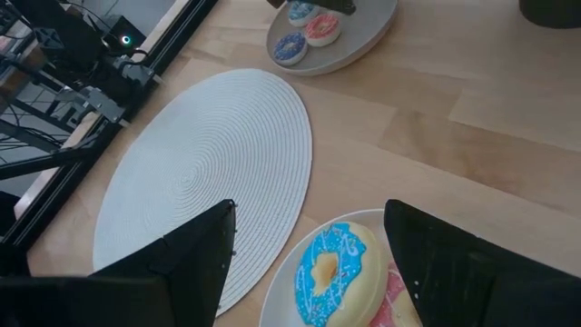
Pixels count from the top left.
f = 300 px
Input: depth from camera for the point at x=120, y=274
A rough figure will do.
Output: I'd say 6 centimeters.
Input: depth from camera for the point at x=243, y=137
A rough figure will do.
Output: I'd say 39 centimeters.
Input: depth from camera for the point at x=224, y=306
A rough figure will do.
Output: I'd say 29 centimeters.
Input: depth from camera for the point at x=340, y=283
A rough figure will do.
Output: I'd say 20 centimeters.
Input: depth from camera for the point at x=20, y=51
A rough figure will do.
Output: I'd say 147 centimeters.
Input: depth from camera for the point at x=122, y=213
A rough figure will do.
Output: I'd say 45 centimeters.
